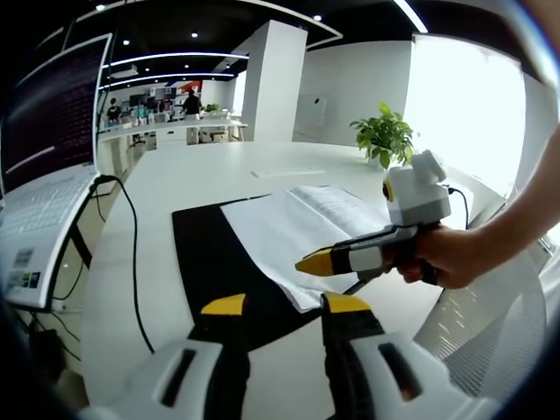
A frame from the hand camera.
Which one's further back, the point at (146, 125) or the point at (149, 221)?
I think the point at (146, 125).

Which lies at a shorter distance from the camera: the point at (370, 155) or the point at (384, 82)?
The point at (370, 155) is closer to the camera.

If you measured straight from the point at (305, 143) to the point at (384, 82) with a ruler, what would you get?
Estimated: 212.8 centimetres.

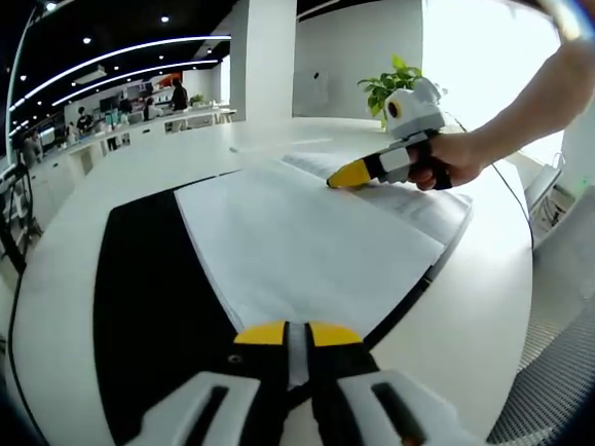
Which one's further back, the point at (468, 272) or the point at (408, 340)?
I think the point at (468, 272).

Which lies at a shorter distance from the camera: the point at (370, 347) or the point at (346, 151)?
The point at (370, 347) is closer to the camera.

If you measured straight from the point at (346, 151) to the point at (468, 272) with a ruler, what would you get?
Estimated: 39.7 centimetres.

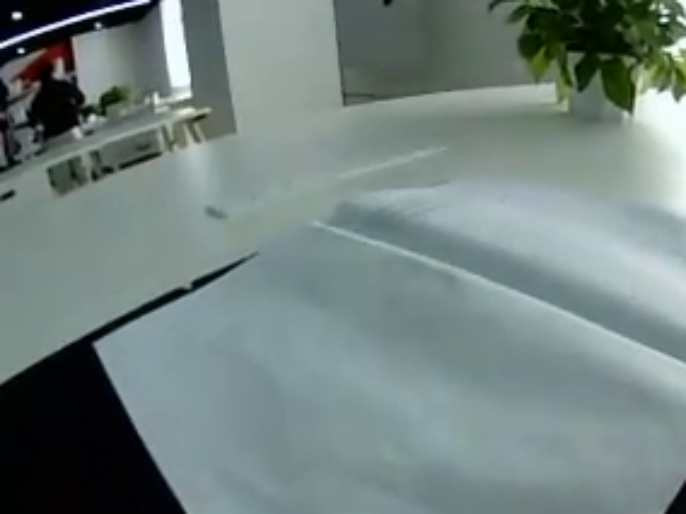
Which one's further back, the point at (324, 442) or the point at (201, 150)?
I think the point at (201, 150).

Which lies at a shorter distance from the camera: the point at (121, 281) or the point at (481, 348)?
The point at (481, 348) is closer to the camera.

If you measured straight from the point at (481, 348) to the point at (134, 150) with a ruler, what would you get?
Estimated: 423.8 centimetres.

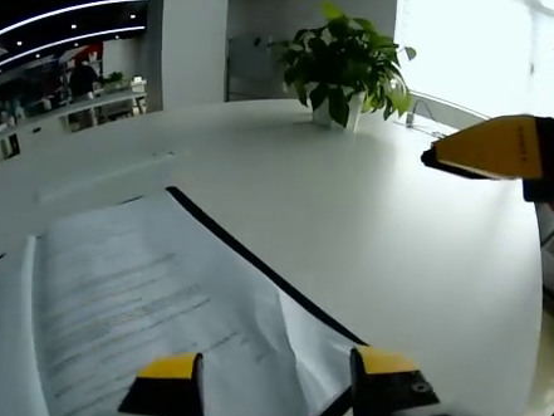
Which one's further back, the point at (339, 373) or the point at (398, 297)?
I think the point at (398, 297).

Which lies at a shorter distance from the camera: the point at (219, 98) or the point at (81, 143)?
The point at (81, 143) is closer to the camera.

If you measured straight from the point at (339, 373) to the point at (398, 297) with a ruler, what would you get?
Estimated: 9.8 centimetres.

